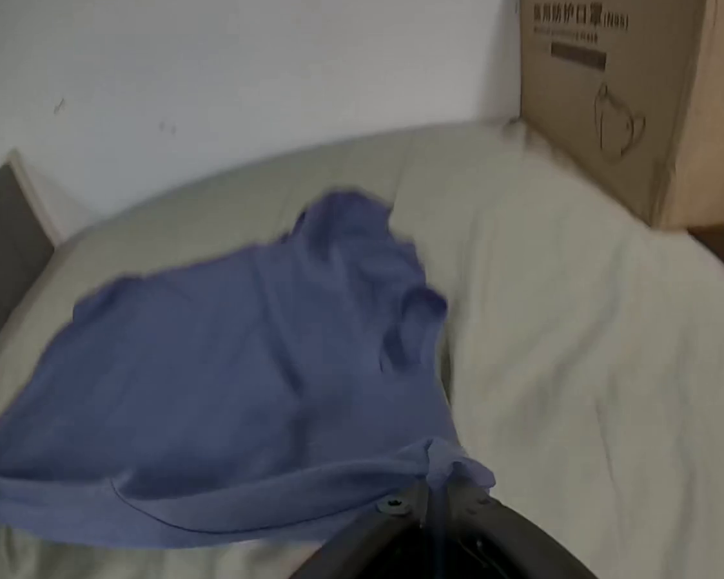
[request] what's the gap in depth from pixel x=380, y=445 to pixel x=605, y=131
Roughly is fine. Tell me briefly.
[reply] Taking pixel x=380, y=445 as the reference, pixel x=605, y=131 is farther away by 185 mm.
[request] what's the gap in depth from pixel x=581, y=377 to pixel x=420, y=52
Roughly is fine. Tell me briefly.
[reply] Taking pixel x=581, y=377 as the reference, pixel x=420, y=52 is farther away by 501 mm.
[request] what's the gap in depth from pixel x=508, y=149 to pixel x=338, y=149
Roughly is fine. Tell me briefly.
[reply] Taking pixel x=508, y=149 as the reference, pixel x=338, y=149 is farther away by 170 mm.
